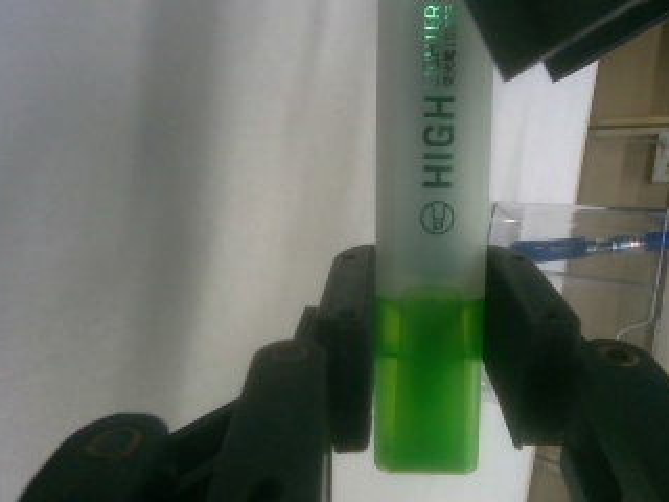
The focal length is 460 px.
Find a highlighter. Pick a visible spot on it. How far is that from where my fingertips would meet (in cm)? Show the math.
Where the fingertips would meet: at (424, 277), depth ≈ 11.2 cm
Highlighter: at (433, 63), depth ≈ 7.5 cm
Ahead = object depth - fingertip depth = 7.5 - 11.2 = -3.7 cm
Right of the fingertips ≈ -0.1 cm
Down from the fingertips ≈ -3.8 cm
Straight-line distance = √(ahead² + right² + down²) = √((-3.7)² + (-0.1)² + (-3.8)²) = 5.3 cm
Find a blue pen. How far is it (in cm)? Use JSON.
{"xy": [571, 247], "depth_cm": 26.7}
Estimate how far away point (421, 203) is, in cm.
7.8
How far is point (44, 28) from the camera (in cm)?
9.7
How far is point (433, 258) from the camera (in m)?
0.078
